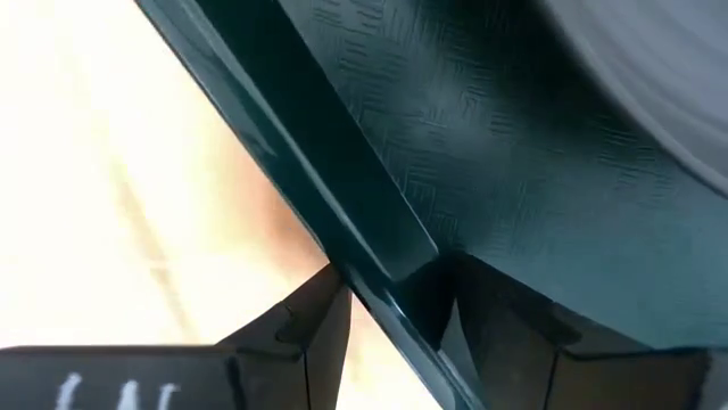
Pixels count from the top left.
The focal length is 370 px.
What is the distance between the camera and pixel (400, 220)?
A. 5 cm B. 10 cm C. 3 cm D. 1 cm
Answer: B
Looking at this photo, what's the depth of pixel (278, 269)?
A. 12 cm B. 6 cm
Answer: A
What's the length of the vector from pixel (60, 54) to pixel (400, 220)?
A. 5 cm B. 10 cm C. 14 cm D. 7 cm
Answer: B
